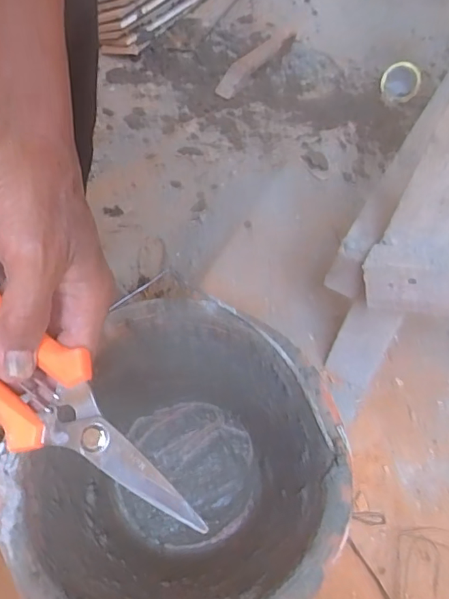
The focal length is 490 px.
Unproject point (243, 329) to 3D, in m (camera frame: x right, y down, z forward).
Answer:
(0.015, 0.024, 0.397)

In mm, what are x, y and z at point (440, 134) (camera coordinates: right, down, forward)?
(179, -136, 413)

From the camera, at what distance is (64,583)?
1.118 feet

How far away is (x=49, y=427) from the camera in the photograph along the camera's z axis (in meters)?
0.241

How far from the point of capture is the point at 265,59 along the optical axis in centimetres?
103.5

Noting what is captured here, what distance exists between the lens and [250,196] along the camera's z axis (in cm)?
72.9

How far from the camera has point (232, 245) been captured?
642mm

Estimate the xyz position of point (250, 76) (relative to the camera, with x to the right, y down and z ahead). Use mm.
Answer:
(53, -457, 1017)

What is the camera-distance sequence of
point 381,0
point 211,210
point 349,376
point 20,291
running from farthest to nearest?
1. point 381,0
2. point 211,210
3. point 349,376
4. point 20,291

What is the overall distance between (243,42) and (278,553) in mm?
1083

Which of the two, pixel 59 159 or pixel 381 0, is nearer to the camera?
pixel 59 159

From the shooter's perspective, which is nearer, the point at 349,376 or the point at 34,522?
the point at 34,522

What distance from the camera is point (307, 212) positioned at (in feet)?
2.350

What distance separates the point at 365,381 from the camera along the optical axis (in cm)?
61.1

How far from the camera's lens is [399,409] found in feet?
1.990

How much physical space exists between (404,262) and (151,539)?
1.177ft

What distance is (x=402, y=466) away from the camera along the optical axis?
55.9 cm

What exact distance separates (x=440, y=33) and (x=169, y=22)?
621mm

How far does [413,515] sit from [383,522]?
0.035 metres

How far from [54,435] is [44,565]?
16.1cm

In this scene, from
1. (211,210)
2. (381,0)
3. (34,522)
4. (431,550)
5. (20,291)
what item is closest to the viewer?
(20,291)

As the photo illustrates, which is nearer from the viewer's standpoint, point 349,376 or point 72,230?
point 72,230

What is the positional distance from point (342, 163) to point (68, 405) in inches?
27.16
